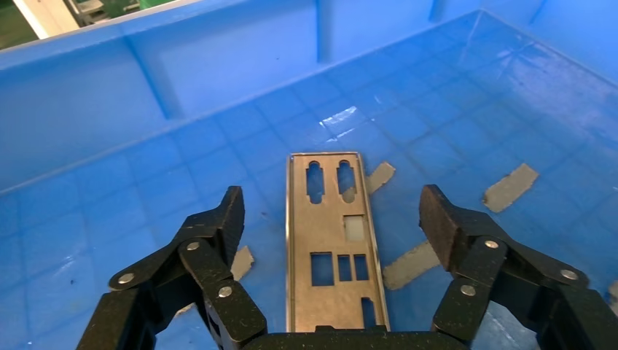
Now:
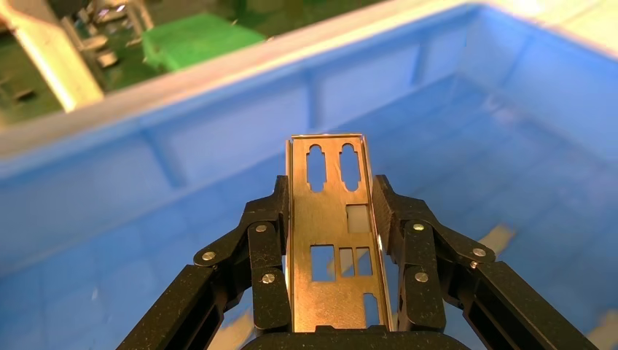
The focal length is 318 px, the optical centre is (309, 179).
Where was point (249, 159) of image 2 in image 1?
[248, 93]
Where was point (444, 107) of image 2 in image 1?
[463, 47]
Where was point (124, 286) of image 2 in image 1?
[111, 219]
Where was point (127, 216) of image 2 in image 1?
[114, 149]
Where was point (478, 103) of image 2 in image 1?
[501, 43]
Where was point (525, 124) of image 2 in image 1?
[552, 65]
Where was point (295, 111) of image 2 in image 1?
[300, 39]
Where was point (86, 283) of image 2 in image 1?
[69, 215]
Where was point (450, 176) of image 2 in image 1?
[469, 116]
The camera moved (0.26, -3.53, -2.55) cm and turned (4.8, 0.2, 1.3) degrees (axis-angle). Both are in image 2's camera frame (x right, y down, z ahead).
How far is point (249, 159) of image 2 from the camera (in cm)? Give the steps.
Same point in image 1: (248, 93)
Lens distortion: small
Without the rotation = (248, 93) rotated by (-4.8, -0.2, -1.3) degrees = (246, 122)
Parallax in y = 122 - 159 = -37 px
Pixels from centre = 122 - 179 = -57 px
Depth = (focal length * move down - pixels from centre * move ahead) / parallax = (318 * (-3.53) - (-57) * (-2.55)) / (-37) = (-1122.54 - 145.35) / (-37) = -1267.89 / (-37) = 34.3 cm
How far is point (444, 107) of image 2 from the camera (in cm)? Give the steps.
Same point in image 1: (463, 47)
Lens distortion: small
Without the rotation = (463, 47) rotated by (-4.8, -0.2, -1.3) degrees = (454, 74)
Parallax in y = 74 - 107 = -33 px
Pixels from centre = 74 - 179 = -105 px
Depth = (focal length * move down - pixels from centre * move ahead) / parallax = (318 * (-3.53) - (-105) * (-2.55)) / (-33) = (-1122.54 - 267.75) / (-33) = -1390.29 / (-33) = 42.1 cm
